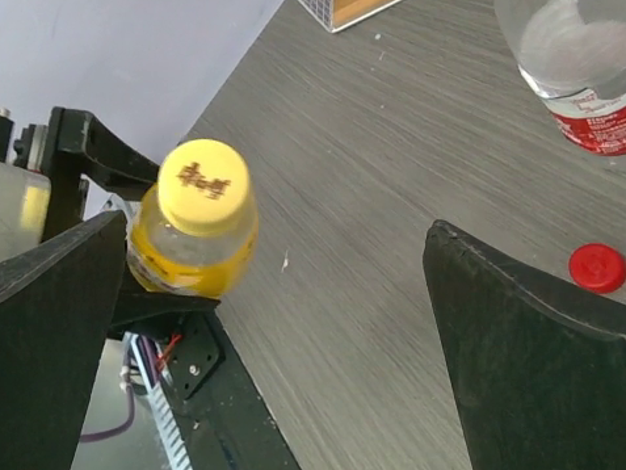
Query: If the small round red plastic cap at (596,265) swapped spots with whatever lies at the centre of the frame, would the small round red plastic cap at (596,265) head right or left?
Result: left
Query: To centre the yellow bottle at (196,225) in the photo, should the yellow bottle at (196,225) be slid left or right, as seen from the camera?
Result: right
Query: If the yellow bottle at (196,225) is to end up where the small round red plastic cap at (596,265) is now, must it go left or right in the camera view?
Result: right
